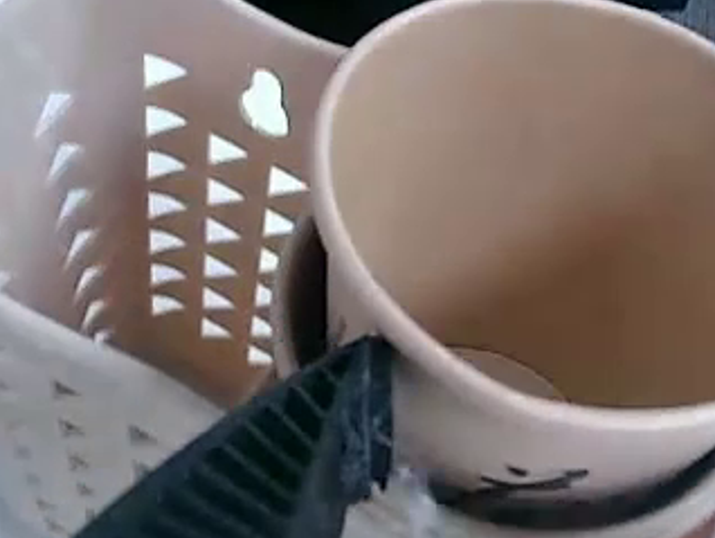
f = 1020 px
The range from the camera to the spot at pixel x=12, y=124 is 21.8 centimeters.
The range from the camera to the spot at pixel x=293, y=163 is 23.8 centimeters.
The range from the camera to the spot at pixel x=88, y=127 is 23.7 centimeters.
The range from the camera to the spot at pixel x=275, y=232 is 25.9 centimeters.
The range from the camera to the spot at pixel x=237, y=494 is 10.2 centimeters.
The range from the camera to the spot at pixel x=167, y=257 is 28.3 centimeters.
